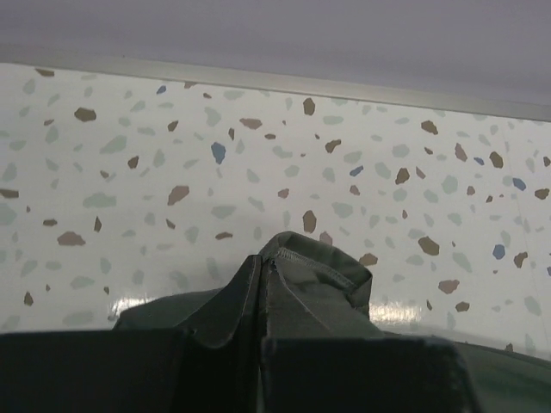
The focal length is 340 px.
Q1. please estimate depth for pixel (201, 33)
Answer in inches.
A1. 11.5 inches

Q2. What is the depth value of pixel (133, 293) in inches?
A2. 10.1 inches

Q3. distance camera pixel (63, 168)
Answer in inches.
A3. 11.1 inches

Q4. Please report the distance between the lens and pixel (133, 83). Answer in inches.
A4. 12.4 inches

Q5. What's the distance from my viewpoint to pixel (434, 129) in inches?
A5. 13.7 inches

